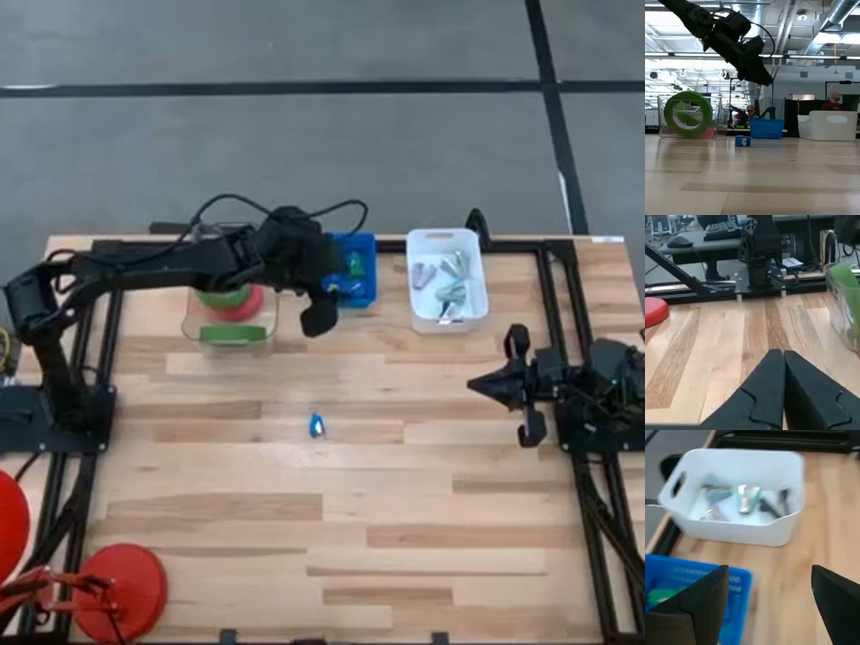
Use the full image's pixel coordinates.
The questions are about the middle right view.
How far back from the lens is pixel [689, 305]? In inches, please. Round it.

30 inches

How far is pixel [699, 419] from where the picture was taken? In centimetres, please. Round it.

37 centimetres

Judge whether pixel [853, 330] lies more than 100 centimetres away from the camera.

no

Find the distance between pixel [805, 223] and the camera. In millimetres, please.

1131 millimetres

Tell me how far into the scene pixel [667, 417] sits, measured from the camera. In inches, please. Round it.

15 inches

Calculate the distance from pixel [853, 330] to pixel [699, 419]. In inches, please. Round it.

11 inches

